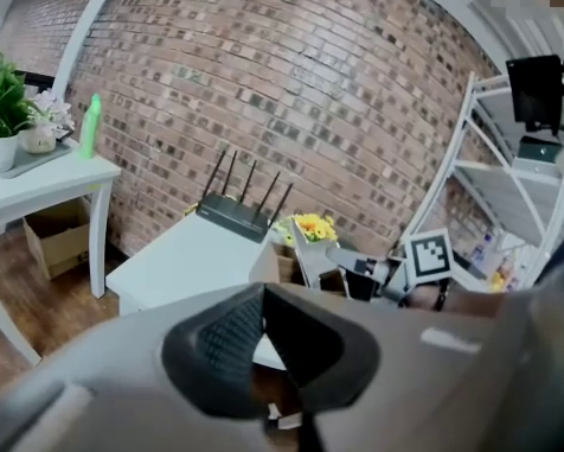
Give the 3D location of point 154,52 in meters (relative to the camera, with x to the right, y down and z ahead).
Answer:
(-0.581, -0.811, 0.470)

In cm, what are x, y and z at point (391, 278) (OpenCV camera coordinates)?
(14.7, 7.2, 22.8)

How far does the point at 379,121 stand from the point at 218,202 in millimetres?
756

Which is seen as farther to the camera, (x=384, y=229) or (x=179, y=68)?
(x=384, y=229)

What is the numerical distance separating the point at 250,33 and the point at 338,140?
607 millimetres

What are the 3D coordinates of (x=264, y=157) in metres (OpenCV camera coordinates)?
(-0.068, -0.288, 0.712)

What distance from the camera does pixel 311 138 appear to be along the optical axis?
690 mm

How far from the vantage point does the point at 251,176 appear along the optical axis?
2.418 ft

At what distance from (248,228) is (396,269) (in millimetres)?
423

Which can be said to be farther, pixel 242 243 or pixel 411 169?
pixel 411 169

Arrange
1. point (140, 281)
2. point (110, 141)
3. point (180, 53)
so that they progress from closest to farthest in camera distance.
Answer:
1. point (140, 281)
2. point (180, 53)
3. point (110, 141)

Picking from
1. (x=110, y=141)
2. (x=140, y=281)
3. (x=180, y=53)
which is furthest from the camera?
(x=110, y=141)

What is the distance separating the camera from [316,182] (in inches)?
30.02

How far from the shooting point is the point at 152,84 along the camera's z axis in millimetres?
538

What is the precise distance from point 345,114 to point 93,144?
0.996 meters

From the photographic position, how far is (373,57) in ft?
1.810

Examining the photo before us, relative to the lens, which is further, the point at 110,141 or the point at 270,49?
the point at 110,141

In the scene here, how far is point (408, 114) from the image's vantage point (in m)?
0.654

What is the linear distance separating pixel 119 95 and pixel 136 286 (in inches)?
39.25

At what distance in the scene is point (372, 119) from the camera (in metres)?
0.664

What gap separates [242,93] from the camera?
600 mm

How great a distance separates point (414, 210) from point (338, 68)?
760 mm

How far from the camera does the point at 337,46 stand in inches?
21.01
